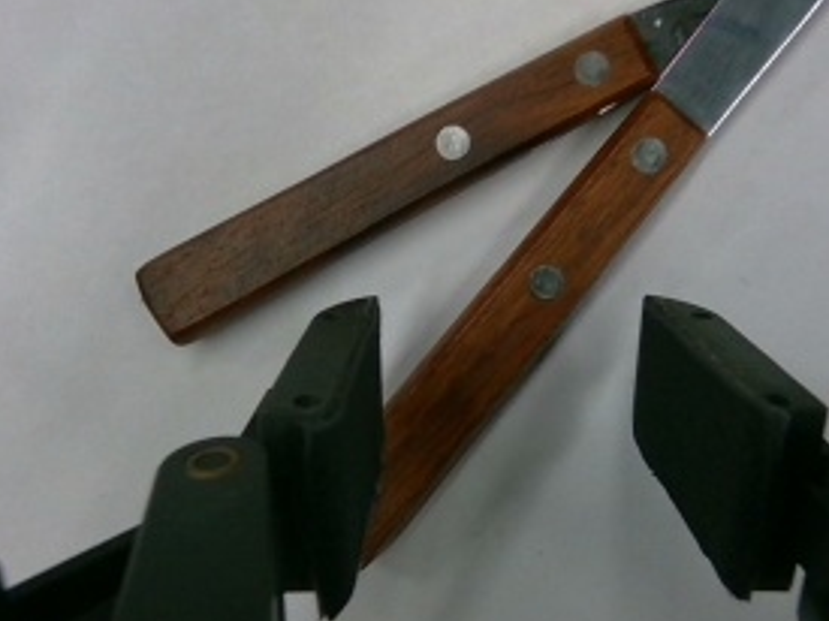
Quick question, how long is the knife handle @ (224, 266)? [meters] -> around 0.099 meters
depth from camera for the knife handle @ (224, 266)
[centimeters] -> around 11.7 centimeters
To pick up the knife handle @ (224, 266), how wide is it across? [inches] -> around 0.5 inches
